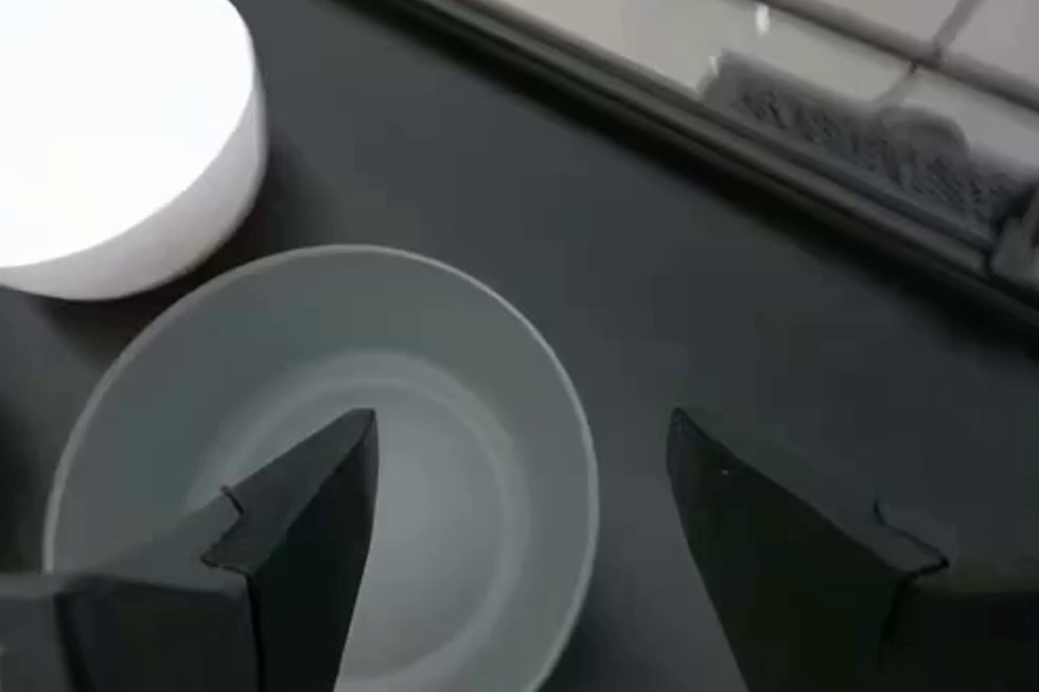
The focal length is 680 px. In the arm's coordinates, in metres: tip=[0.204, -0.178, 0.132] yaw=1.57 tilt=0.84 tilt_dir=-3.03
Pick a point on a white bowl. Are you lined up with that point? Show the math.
White bowl: pixel (61, 145)
Where the gripper would land, going straight down: (536, 559)
Gap right in the image ≈ -0.219 m
Gap up in the image ≈ 0.192 m
Image right, in the arm's axes = (cos(yaw), sin(yaw)) = (cos(1.57), sin(1.57)) = (0.001, 1.000)
Image up, in the arm's axes = (-sin(yaw), cos(yaw)) = (-1.000, 0.001)
Move = gap right × image right + gap up × image up = -0.219 × (0.001, 1.000) + 0.192 × (-1.000, 0.001) = (-0.192, -0.219) m
Target = tip + move = (0.204, -0.178) + (-0.192, -0.219) = (0.012, -0.397) m
Length of the move = √((-0.192)² + (-0.219)²) = 0.291 m
Lined up (within 0.02 m)? 0.291 ≥ 0.02, so no
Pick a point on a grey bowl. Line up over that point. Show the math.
Grey bowl: pixel (331, 329)
Where the gripper would land, going straight down: (536, 559)
Gap right in the image ≈ -0.073 m
Gap up in the image ≈ 0.082 m
Image right, in the arm's axes = (cos(yaw), sin(yaw)) = (cos(1.57), sin(1.57)) = (0.001, 1.000)
Image up, in the arm's axes = (-sin(yaw), cos(yaw)) = (-1.000, 0.001)
Move = gap right × image right + gap up × image up = -0.073 × (0.001, 1.000) + 0.082 × (-1.000, 0.001) = (-0.082, -0.073) m
Target = tip + move = (0.204, -0.178) + (-0.082, -0.073) = (0.122, -0.251) m
Length of the move = √((-0.082)² + (-0.073)²) = 0.110 m
Lined up already (within 0.02 m)? 0.110 ≥ 0.02, so no
